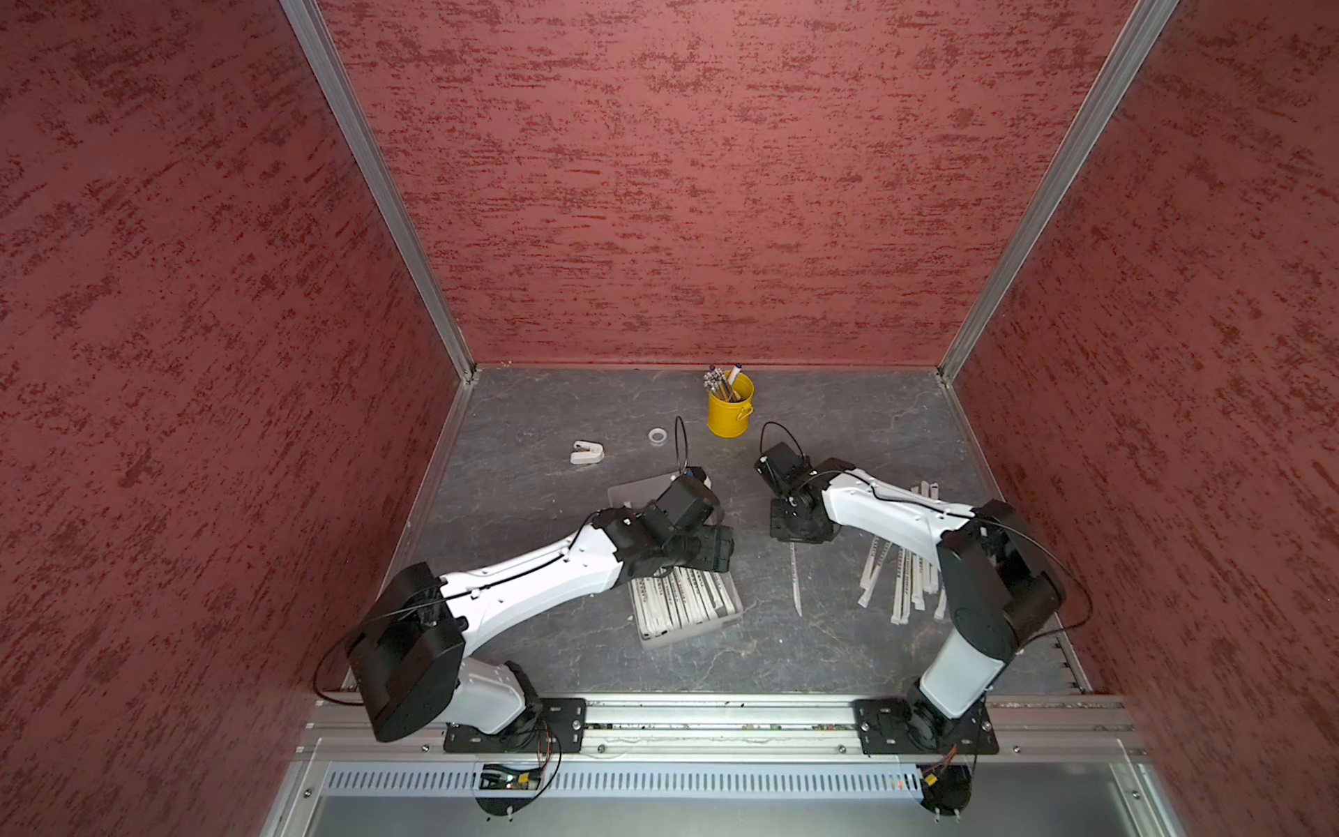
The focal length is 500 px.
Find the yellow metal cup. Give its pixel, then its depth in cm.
(727, 418), 106.0 cm
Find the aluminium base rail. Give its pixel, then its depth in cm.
(683, 732), 75.9 cm
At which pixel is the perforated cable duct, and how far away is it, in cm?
(453, 784), 71.4 cm
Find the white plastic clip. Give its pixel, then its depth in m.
(584, 453), 1.054 m
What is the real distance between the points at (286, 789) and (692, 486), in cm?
72.7
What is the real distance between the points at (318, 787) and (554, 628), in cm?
36.4
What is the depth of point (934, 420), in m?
1.140
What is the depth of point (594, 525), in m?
0.576
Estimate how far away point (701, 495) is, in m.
0.626
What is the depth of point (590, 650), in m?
0.829
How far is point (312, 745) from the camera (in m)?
0.743
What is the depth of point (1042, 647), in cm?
84.1
